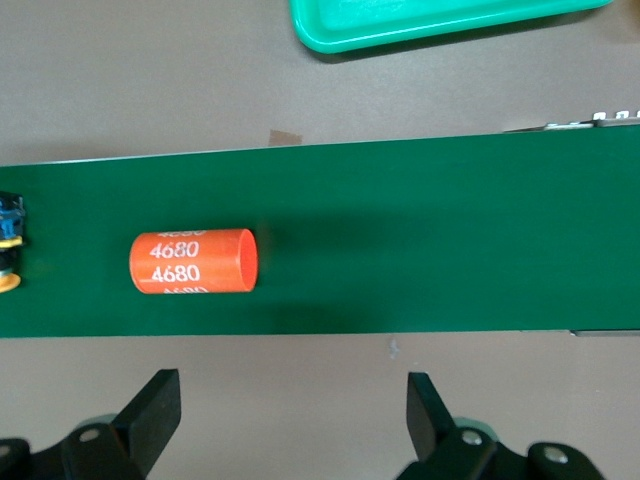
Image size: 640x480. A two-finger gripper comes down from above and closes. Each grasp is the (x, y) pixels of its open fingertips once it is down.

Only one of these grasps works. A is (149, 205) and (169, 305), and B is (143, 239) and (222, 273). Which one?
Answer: A

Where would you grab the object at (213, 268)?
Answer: [[195, 212], [205, 295]]

